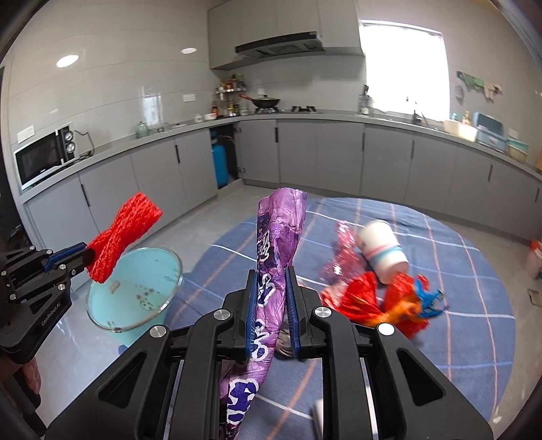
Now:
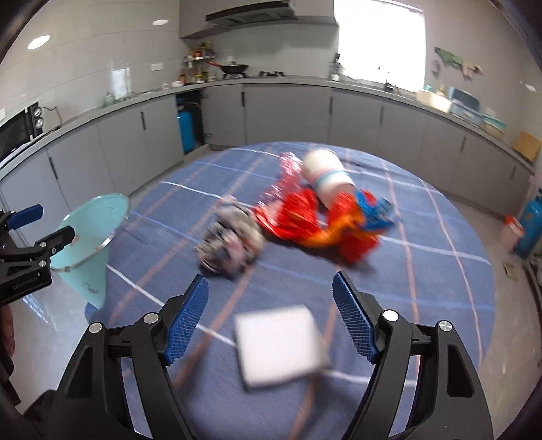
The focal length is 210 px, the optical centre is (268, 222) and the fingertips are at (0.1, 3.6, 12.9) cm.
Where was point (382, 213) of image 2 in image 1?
[436, 304]
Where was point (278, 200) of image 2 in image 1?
[340, 279]
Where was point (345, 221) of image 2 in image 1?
[403, 307]
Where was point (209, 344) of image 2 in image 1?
[286, 418]
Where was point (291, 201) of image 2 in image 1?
[354, 285]
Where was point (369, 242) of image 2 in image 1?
[422, 324]
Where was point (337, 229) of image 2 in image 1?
[396, 314]
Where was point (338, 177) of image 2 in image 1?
[395, 256]
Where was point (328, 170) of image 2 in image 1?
[386, 247]
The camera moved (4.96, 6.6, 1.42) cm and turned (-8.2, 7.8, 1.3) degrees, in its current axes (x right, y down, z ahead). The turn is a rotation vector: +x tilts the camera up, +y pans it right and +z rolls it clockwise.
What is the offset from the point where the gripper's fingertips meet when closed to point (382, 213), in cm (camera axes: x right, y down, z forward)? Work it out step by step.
Match in image 1: (436, 304)
Lens distortion: too large to triangulate
Depth by eye ≈ 17.4 cm
Right of the camera ≈ 10.6 cm
Down from the camera ≈ -0.8 cm
Offset = (right, down, depth) - fingertips = (10.6, -0.8, 17.4) - (0.1, 3.6, 12.9) = (10.5, -4.4, 4.5) cm
Is that point where the fingertips would close? no
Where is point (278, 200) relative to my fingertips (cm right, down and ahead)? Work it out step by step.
Match in image 1: (340, 279)
Lens distortion: too large to triangulate
Depth by eye ≈ 29.3 cm
Right of the camera = (x - centre x) * depth / focal length = (278 - 268) * 29.3 / 210 = 1.4 cm
Down from the camera = (y - centre y) * depth / focal length = (200 - 222) * 29.3 / 210 = -3.1 cm
Offset = (right, down, depth) - fingertips = (1.4, -3.1, 29.3) - (0.1, 3.6, 12.9) = (1.3, -6.7, 16.4) cm
Is that point where the fingertips would close? no
